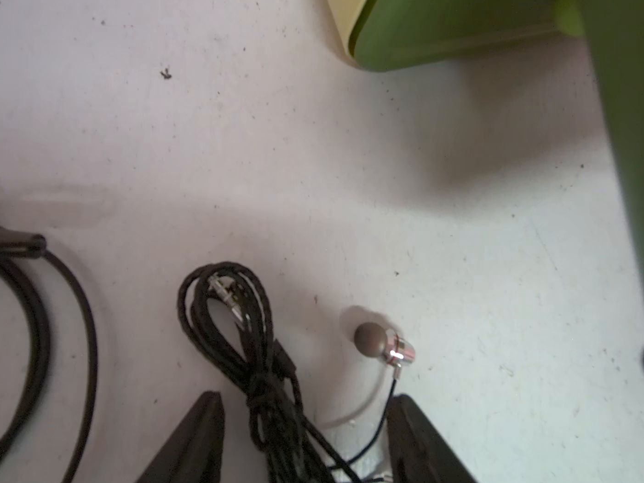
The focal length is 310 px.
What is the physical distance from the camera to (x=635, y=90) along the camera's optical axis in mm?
55

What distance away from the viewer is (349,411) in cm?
11.4

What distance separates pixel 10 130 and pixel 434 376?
16.9cm

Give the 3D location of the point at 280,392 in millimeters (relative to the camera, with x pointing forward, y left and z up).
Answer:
(92, 12, -42)

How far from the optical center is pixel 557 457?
14.0 cm

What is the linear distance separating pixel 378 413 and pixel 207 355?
0.07 meters

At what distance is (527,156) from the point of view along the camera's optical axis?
0.16m

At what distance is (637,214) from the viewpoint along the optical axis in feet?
0.20

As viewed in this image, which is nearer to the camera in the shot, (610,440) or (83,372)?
(83,372)

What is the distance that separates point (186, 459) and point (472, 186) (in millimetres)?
146

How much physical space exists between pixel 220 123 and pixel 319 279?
66mm

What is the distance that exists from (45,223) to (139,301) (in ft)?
0.12

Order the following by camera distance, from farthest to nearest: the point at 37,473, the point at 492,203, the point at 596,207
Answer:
the point at 596,207
the point at 492,203
the point at 37,473

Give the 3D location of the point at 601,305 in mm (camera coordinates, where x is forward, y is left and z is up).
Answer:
(163, -143, -31)

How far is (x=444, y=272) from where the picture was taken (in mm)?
136

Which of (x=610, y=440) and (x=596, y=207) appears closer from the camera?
(x=610, y=440)

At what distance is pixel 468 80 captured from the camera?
0.16 meters

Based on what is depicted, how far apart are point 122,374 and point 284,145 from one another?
92mm

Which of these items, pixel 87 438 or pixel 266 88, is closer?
pixel 87 438

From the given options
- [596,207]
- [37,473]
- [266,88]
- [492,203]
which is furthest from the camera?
[596,207]

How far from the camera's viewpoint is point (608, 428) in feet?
0.50

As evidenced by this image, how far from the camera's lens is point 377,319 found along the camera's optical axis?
4.83 inches

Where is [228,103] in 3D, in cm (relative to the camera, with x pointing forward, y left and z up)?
(11.6, 3.6, 5.0)
